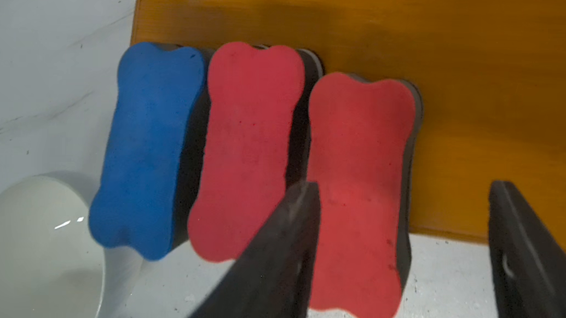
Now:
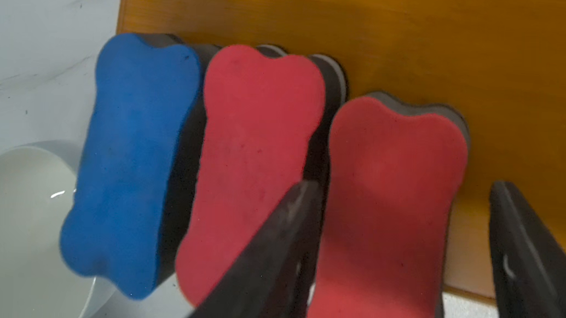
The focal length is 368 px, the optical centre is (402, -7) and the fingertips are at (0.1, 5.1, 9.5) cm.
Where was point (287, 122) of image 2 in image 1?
[275, 99]
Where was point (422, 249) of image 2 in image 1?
[385, 185]
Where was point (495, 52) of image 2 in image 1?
[439, 34]
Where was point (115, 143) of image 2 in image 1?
[135, 131]
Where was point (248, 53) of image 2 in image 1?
[243, 47]
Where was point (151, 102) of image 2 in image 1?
[164, 94]
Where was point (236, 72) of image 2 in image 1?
[233, 63]
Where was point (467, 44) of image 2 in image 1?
[416, 29]
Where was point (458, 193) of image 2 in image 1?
[413, 141]
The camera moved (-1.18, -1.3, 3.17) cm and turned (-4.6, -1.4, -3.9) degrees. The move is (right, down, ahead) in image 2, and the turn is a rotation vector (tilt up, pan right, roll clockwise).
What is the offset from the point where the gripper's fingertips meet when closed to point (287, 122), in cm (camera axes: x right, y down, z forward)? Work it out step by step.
Same point in image 1: (275, 99)
Lens distortion: small
Without the rotation = (275, 99) rotated by (4.6, 1.4, 3.9) degrees = (282, 59)
Shift in y = 59 − 122 = -63 px
Pixels from centre = 59 − (-7) = 66 px
Depth = (focal length × move down − pixels from centre × move ahead) ÷ shift = (368 × (-1.3) − 66 × 3.17) ÷ (-63) = (-478.4 − 209.22) ÷ (-63) = -687.62 ÷ (-63) = 10.9 cm
Right of the camera ≈ -3.4 cm
Down from the camera ≈ 3.6 cm
From the fingertips = (right, down, depth) − fingertips = (-3.4, 3.6, 10.9) − (0.1, 5.1, 9.5) = (-3.5, -1.5, 1.4) cm
Would the fingertips close on that exact spot? no
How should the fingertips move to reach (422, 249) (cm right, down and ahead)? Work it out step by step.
Same point in image 1: (385, 185)
Lens distortion: small
Without the rotation = (385, 185) rotated by (4.6, 1.4, 3.9) degrees = (383, 147)
Shift in y = 147 − 249 = -102 px
Pixels from centre = 147 − (-7) = 154 px
Depth = (focal length × move down − pixels from centre × move ahead) ÷ shift = (368 × (-1.3) − 154 × 3.17) ÷ (-102) = (-478.4 − 488.18) ÷ (-102) = -966.58 ÷ (-102) = 9.5 cm
Right of the camera ≈ 0.5 cm
Down from the camera ≈ 6.2 cm
From the fingertips = (right, down, depth) − fingertips = (0.5, 6.2, 9.5) − (0.1, 5.1, 9.5) = (0.4, 1.1, 0.0) cm
Would the fingertips close on that exact spot? yes
